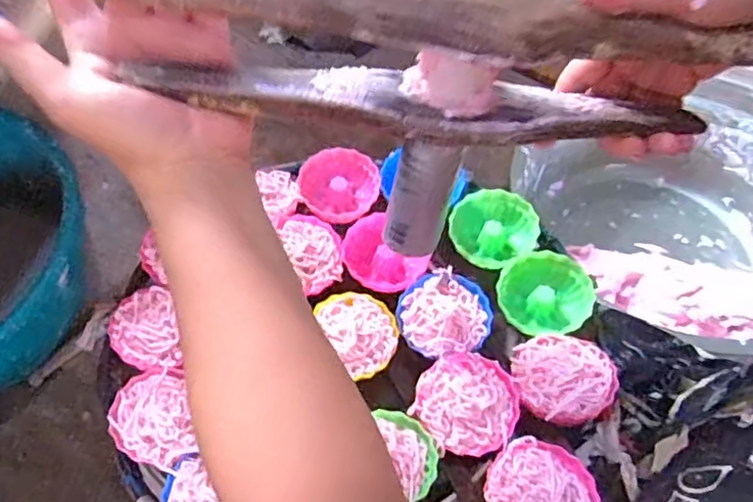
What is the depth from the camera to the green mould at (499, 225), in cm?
46.7
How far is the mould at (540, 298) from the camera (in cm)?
44.0
